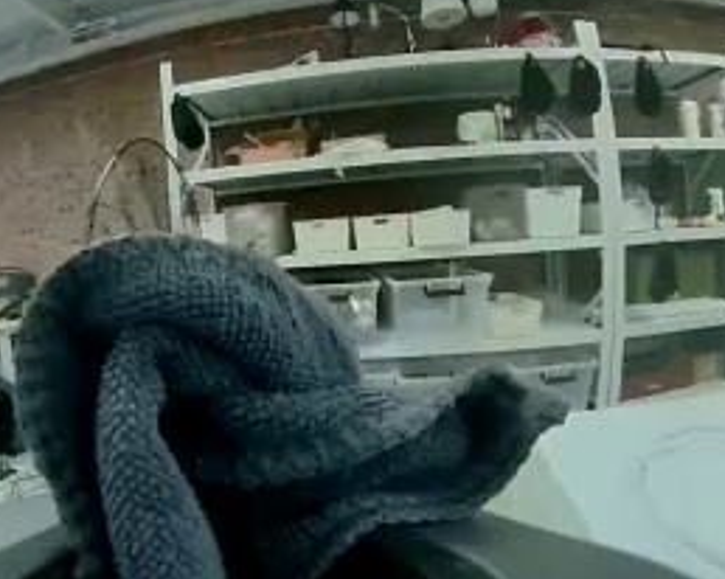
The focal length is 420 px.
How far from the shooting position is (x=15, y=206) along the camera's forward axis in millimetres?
2305

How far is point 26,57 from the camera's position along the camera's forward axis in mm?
2063

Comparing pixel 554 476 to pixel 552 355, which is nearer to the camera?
pixel 554 476

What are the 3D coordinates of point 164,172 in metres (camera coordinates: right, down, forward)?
(-1.191, -0.724, 2.338)

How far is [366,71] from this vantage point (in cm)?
177.9

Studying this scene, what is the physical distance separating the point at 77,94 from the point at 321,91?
1734mm

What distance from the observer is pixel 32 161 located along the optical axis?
2273 mm

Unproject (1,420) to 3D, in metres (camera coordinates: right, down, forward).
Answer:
(-1.964, 0.791, 1.772)

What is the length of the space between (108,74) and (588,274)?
127.64 inches

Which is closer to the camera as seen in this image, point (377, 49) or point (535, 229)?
point (535, 229)

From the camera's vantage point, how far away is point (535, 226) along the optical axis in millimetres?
1862

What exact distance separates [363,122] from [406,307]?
114.7 cm

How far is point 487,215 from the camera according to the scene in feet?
6.09

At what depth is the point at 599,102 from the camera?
1753mm

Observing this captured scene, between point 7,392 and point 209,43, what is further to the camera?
point 209,43

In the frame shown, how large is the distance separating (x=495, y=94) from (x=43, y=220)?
302.2 centimetres

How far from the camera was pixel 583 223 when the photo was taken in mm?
2078

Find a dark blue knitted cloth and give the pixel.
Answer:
[209,394]
